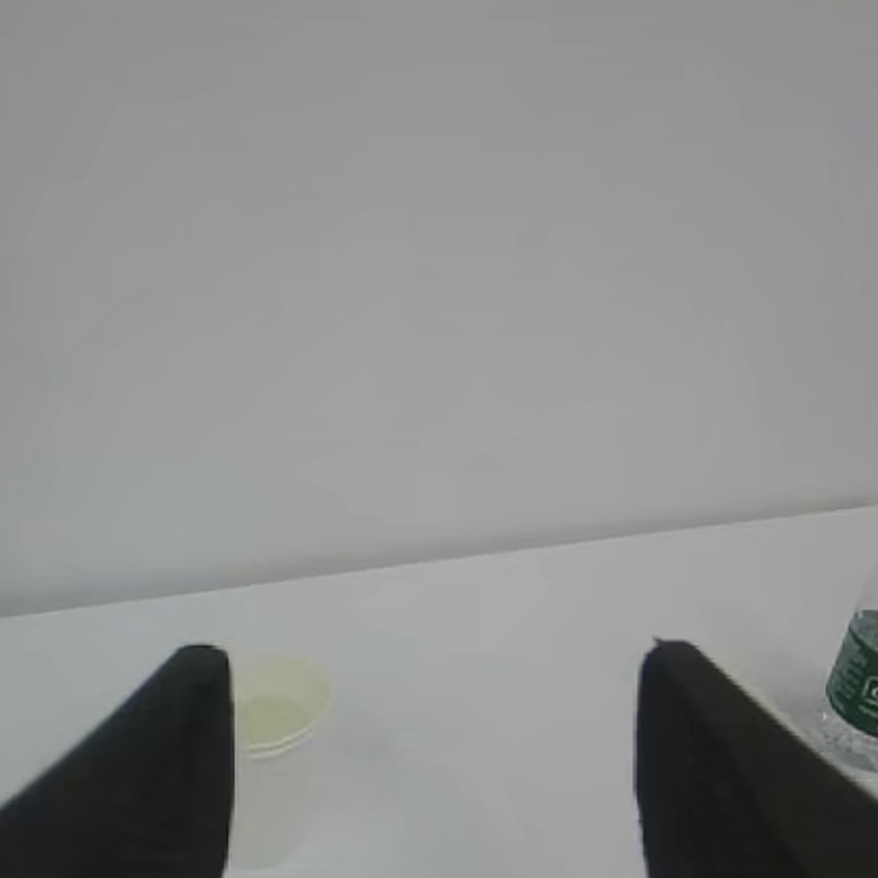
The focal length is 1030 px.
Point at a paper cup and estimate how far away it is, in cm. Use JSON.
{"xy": [283, 694], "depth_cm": 53.5}
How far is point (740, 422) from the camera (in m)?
0.881
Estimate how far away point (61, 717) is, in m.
0.597
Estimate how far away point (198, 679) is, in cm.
10.8
